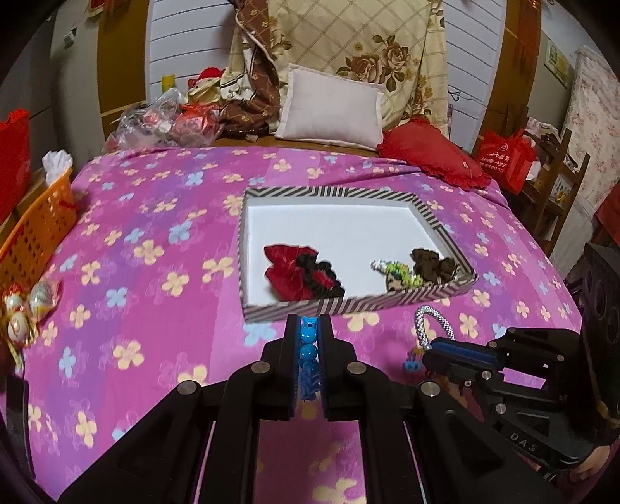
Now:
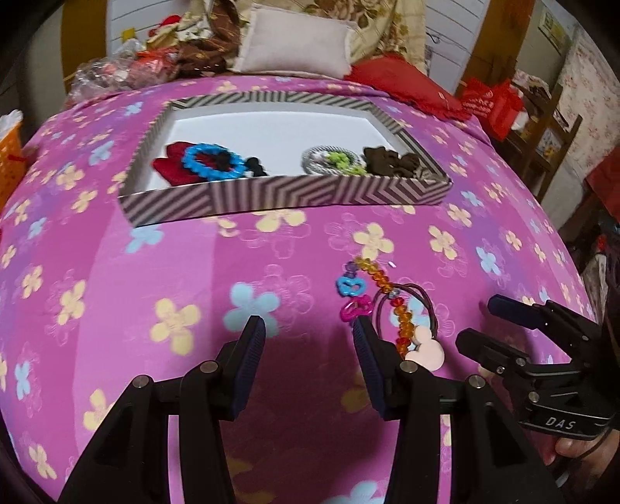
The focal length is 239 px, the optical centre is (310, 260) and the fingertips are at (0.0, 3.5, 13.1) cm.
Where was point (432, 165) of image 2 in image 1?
[463, 261]
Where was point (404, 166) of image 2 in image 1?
[444, 270]
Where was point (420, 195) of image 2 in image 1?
[454, 291]
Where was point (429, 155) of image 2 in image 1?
[460, 250]
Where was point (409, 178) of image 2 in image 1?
[448, 283]
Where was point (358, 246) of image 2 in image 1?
[414, 338]
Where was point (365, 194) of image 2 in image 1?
[418, 298]
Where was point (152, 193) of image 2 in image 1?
[275, 306]
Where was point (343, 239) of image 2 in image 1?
[404, 333]
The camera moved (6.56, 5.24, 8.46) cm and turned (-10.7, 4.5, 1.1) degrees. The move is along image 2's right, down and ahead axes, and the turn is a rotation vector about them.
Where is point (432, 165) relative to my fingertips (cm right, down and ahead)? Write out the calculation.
Match in image 1: (463, 261)
Lens distortion: too large to triangulate
Depth by eye ≈ 24.9 cm
Right of the camera ≈ 15.0 cm
Down from the camera ≈ -11.6 cm
From the fingertips = (right, down, depth) − fingertips = (15.0, -11.6, 24.9) − (0.0, 3.5, 13.1) = (15.0, -15.1, 11.8) cm
Between the fingers? no
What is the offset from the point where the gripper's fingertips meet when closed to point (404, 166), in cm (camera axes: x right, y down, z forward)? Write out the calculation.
Match in image 1: (444, 270)
Lens distortion: too large to triangulate
Depth by eye ≈ 22.1 cm
Right of the camera ≈ 9.8 cm
Down from the camera ≈ -9.8 cm
From the fingertips = (right, down, depth) − fingertips = (9.8, -9.8, 22.1) − (0.0, 3.5, 13.1) = (9.8, -13.3, 9.0) cm
Between the fingers? no
